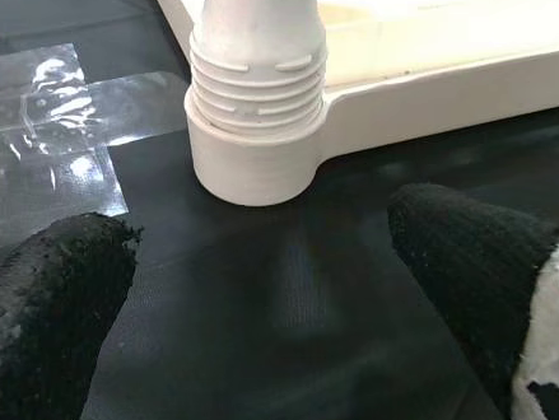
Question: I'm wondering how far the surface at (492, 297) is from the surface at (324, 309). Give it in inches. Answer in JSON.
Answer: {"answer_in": 3.7}

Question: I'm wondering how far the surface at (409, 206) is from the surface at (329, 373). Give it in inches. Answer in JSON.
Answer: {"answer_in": 2.8}

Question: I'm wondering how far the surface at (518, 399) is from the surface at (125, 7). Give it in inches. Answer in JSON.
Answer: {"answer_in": 12.2}

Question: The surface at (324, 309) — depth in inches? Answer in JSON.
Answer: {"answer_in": 6.6}

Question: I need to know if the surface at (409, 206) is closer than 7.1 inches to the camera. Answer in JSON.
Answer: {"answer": true}

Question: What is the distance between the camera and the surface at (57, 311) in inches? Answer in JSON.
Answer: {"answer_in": 2.7}

